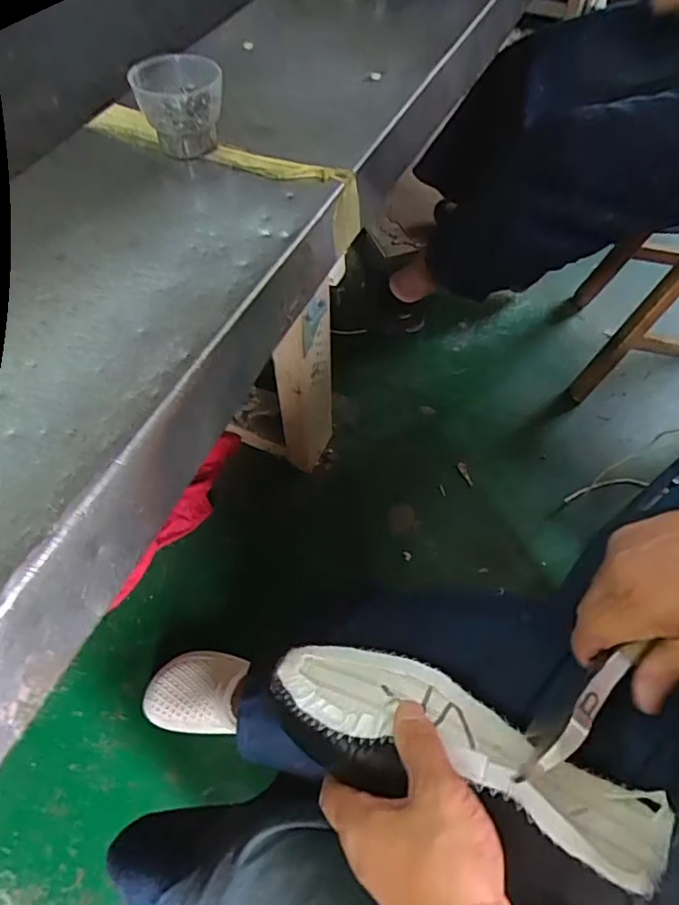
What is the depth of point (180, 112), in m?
0.40
